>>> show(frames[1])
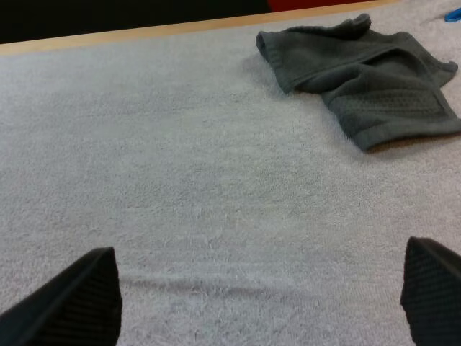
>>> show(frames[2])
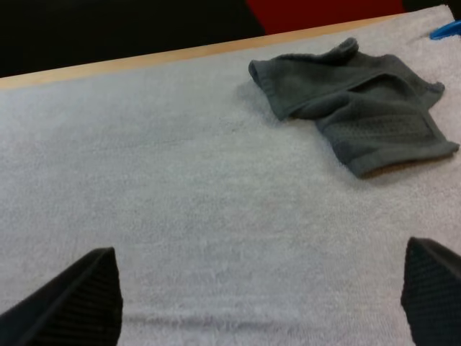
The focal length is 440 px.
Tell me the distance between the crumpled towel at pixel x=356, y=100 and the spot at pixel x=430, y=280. 0.419m or so.
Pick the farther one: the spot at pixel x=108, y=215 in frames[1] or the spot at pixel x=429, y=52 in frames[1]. Looks like the spot at pixel x=429, y=52 in frames[1].
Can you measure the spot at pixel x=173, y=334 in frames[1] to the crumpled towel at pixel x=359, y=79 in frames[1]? Somewhere around 0.313m.
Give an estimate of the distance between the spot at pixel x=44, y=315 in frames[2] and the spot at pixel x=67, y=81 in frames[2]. About 0.773m.
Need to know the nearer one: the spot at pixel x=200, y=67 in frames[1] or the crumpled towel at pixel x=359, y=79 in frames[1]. The crumpled towel at pixel x=359, y=79 in frames[1], it seems.
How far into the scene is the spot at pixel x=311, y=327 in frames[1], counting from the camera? That's 0.332m.
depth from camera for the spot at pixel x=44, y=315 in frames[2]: Approximately 0.076m.
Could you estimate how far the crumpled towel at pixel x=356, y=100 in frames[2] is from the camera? 0.486m from the camera.
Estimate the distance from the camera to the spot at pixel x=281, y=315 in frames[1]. Roughly 0.343m from the viewpoint.
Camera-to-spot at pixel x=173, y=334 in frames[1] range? That's 0.351m.
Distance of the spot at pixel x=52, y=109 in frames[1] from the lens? It's 0.632m away.
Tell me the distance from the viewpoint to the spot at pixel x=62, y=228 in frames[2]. It's roughly 0.527m from the lens.
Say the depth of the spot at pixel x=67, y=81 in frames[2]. That's 0.776m.
